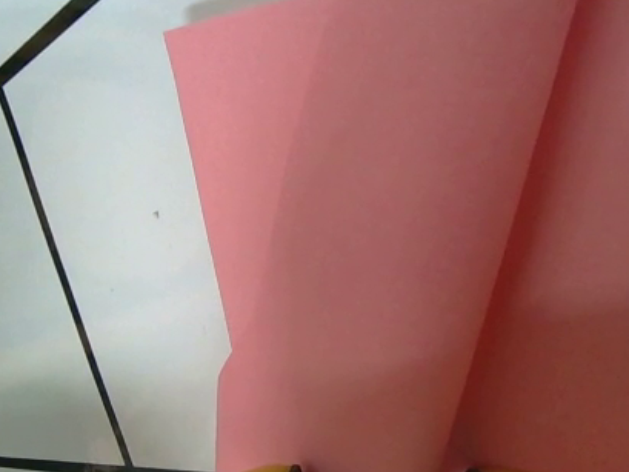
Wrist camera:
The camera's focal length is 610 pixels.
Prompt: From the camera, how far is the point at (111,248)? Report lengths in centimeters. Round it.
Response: 12 centimeters

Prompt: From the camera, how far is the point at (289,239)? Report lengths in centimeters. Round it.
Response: 9 centimeters

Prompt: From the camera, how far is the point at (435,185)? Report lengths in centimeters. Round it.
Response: 7 centimeters

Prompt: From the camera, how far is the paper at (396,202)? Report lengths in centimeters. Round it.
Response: 7 centimeters

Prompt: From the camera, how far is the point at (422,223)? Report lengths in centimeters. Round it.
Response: 7 centimeters

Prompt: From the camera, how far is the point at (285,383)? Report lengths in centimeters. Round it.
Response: 9 centimeters

